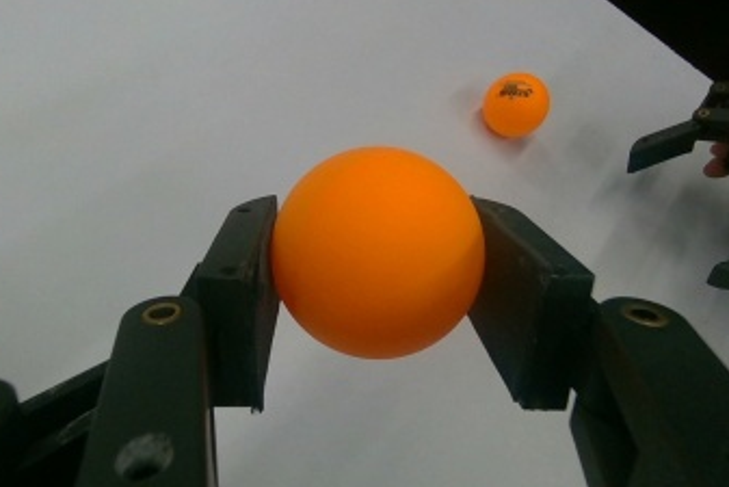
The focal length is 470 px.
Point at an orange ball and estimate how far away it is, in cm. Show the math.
Location: (377, 239)
Opposite edges: (271, 253), (483, 253)
Apparent span = 483 − 271 = 212 px
True span ≈ 4.0 cm
Distance from the camera = focal length × true span / apparent span = 470 × 4.0 / 212 = 8.9 cm
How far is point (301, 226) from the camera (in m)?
0.086
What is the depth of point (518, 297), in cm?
8.0
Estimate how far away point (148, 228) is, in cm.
21.8
